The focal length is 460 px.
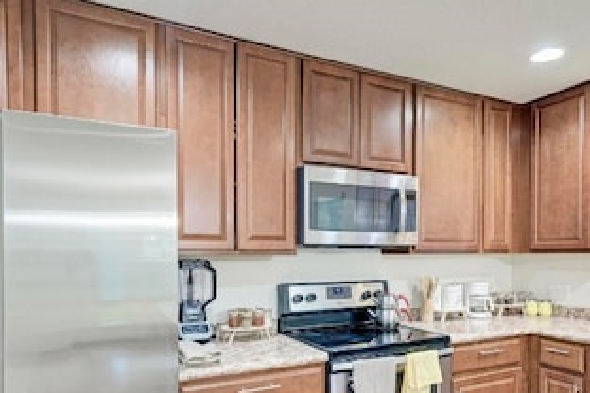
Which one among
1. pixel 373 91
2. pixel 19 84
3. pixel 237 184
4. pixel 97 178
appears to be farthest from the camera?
pixel 373 91

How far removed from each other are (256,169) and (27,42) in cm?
109

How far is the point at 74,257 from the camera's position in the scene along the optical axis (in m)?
1.45

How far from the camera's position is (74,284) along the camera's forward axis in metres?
1.44

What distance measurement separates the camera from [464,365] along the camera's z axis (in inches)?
98.0

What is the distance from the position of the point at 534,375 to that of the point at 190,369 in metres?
2.14

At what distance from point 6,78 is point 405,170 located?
6.79 ft

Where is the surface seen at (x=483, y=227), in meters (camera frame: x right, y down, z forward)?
(1.32, 0.23, 3.16)

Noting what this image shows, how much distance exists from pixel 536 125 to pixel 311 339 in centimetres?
223

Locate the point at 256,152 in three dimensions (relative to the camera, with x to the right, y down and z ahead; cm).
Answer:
(-19, -21, 245)

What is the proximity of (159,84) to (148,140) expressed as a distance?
74cm

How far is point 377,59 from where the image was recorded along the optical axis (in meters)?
2.69

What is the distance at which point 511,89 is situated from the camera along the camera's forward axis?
3.13m

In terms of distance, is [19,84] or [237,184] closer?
[19,84]

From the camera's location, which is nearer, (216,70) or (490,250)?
(216,70)

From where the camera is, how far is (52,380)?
1.37 m

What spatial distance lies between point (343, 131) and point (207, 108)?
31.0 inches

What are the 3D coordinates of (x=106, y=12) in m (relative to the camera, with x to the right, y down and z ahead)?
(-0.81, -0.78, 2.17)

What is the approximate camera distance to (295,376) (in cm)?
202

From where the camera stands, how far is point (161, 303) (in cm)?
155

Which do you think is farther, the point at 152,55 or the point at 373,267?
the point at 373,267

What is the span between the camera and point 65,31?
6.87ft

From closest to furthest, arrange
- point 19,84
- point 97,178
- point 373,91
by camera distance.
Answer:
point 97,178 → point 19,84 → point 373,91
